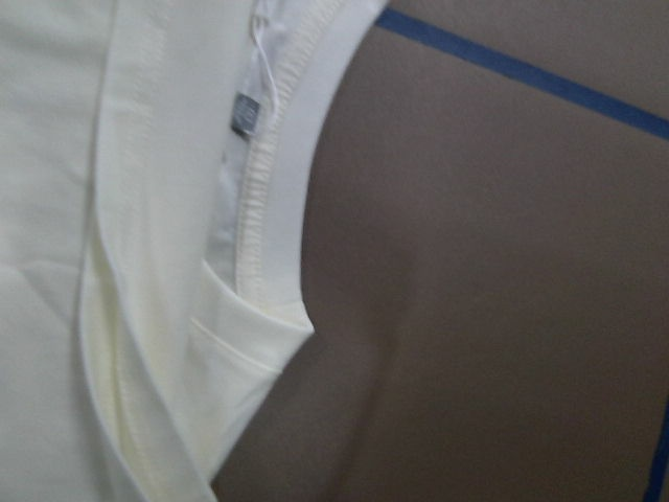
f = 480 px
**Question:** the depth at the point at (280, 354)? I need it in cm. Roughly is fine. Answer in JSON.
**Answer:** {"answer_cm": 21}

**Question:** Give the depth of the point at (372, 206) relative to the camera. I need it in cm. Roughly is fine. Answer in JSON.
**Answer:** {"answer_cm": 22}

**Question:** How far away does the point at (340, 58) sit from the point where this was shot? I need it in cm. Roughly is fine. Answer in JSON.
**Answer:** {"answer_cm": 22}

